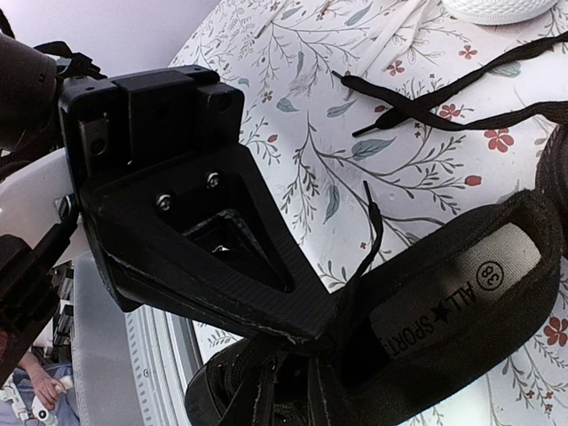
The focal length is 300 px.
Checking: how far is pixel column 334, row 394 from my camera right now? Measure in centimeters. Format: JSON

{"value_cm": 6.7}

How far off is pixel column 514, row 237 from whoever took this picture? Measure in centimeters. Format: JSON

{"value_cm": 10.1}

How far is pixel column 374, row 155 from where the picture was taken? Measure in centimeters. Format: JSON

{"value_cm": 18.7}

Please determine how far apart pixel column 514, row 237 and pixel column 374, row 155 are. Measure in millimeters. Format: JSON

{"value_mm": 105}

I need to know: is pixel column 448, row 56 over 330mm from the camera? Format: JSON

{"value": false}

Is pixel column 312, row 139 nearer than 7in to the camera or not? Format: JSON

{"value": false}

